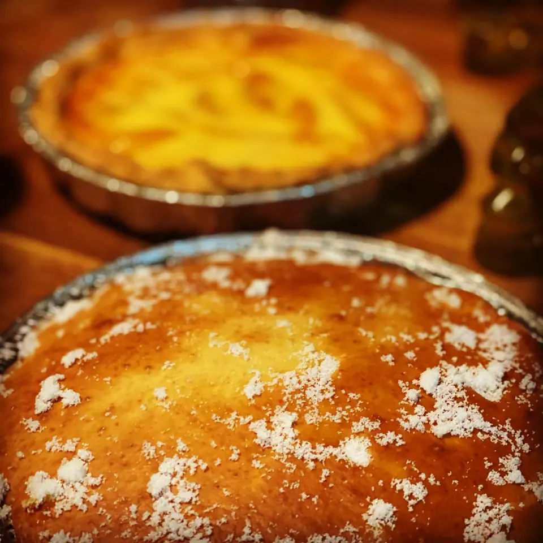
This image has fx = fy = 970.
Taking depth into account, the spot at column 159, row 375 and the aluminum pie pan located at column 235, row 205 are 0.12 metres apart.
Seen from the camera, the dessert pie located at column 229, row 108 lies at a depth of 0.54 metres.
Of the spot at column 159, row 375 and the aluminum pie pan located at column 235, row 205, nearest the camera position is the spot at column 159, row 375.
The spot at column 421, row 96 sits 0.56 metres from the camera.
Seen from the camera, the spot at column 492, row 81 lies at a depth of 0.63 metres.
